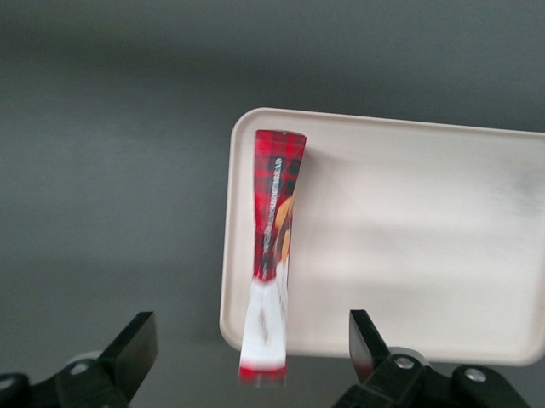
[request] Is the tray @ (410,238) nearer the camera than the red cookie box @ (275,221), or is it the reverse?
[reply] red cookie box
[request] Checking: how far is the surface at (108,393) from my camera right now in mm? Number only.
[reply] 85
[request] Estimate the camera's range to the surface at (198,299). (in mm) Number only.
[reply] 375
